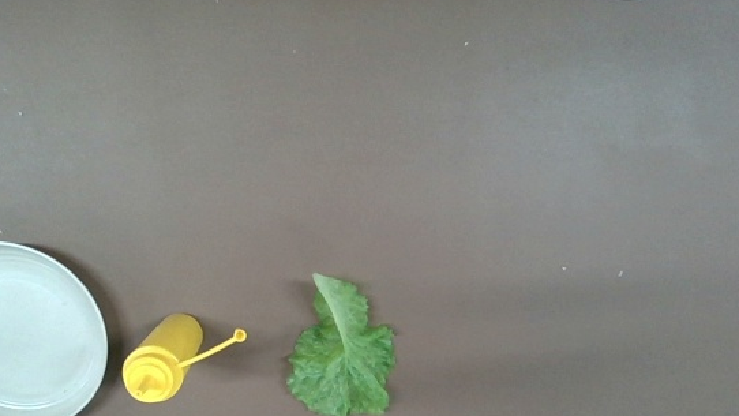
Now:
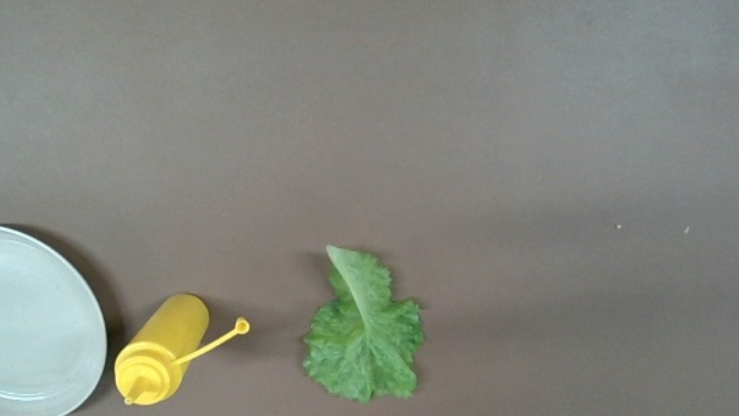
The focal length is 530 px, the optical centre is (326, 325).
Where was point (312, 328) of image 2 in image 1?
[296, 349]
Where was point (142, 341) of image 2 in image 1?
[149, 345]
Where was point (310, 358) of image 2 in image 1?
[293, 376]
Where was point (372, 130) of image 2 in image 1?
[355, 177]
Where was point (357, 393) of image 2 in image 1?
[335, 411]
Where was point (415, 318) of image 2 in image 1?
[388, 343]
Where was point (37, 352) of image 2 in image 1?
[39, 363]
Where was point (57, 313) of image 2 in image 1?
[62, 326]
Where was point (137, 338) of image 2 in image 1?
[143, 344]
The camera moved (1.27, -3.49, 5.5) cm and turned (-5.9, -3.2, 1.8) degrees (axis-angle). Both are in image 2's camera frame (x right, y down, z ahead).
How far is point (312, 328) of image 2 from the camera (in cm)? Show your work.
Match in image 1: (296, 349)
Lens distortion: small
With the camera's turn undone = (296, 349) rotated by (5.9, 3.2, -1.8) degrees = (326, 295)
Parallax in y = 295 - 328 = -33 px
Pixels from centre = 295 - 325 = -30 px
Depth = (focal length * move down - pixels from centre * move ahead) / parallax = (530 * (-3.49) - (-30) * 5.5) / (-33) = (-1849.7 - (-165)) / (-33) = -1684.7 / (-33) = 51.1 cm
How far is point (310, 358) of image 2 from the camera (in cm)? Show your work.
Match in image 1: (293, 376)
Lens distortion: small
With the camera's turn undone = (293, 376) rotated by (5.9, 3.2, -1.8) degrees = (324, 322)
Parallax in y = 322 - 358 = -36 px
Pixels from centre = 322 - 325 = -3 px
Depth = (focal length * move down - pixels from centre * move ahead) / parallax = (530 * (-3.49) - (-3) * 5.5) / (-36) = (-1849.7 - (-16.5)) / (-36) = -1833.2 / (-36) = 50.9 cm
